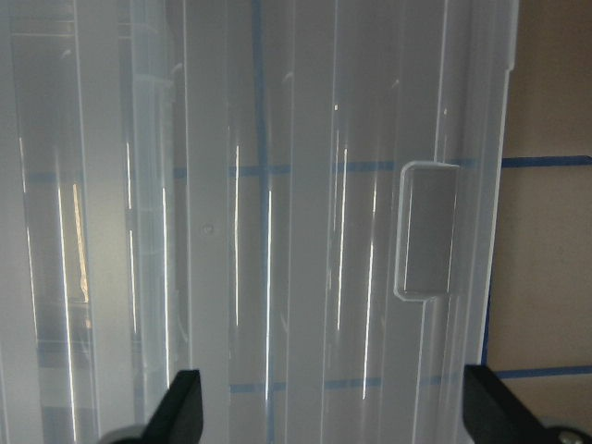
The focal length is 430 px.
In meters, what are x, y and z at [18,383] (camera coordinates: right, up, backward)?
(-0.286, -0.164, -0.437)

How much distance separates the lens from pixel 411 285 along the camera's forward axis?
1.482 feet

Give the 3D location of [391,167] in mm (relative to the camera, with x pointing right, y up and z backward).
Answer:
(95, 56, -431)

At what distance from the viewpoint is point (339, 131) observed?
16.66 inches

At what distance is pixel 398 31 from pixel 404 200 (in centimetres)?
16.3

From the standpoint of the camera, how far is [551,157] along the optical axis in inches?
17.34

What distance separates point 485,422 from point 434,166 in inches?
13.27

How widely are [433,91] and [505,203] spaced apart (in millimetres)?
139

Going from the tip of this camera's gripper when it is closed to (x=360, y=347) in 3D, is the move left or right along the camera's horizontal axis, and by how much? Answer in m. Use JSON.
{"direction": "right", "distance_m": 0.055}

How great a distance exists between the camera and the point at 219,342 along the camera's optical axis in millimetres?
447

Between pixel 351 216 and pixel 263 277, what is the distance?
109 mm

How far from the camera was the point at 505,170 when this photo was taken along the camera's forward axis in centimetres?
44.0

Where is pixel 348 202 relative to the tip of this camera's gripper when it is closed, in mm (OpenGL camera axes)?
(39, 80, -274)

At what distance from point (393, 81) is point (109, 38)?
26.8cm

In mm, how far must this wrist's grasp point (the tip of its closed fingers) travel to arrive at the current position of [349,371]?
322

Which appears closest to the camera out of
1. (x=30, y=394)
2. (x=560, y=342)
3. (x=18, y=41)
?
(x=18, y=41)

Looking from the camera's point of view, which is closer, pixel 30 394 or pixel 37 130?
pixel 37 130

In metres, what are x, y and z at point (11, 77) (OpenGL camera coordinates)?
(-0.265, 0.136, -0.395)

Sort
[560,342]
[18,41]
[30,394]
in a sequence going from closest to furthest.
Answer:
[18,41]
[30,394]
[560,342]

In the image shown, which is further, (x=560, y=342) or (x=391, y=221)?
(x=560, y=342)

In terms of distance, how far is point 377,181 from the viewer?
433 mm

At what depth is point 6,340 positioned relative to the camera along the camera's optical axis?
43.0 cm

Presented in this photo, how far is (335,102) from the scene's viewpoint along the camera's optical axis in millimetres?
418

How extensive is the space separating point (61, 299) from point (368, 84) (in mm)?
371

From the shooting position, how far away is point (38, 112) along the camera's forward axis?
1.317 feet

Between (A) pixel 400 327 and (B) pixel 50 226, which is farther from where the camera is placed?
(A) pixel 400 327

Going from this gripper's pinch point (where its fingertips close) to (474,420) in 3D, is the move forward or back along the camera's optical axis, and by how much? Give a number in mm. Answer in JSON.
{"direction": "back", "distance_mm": 22}
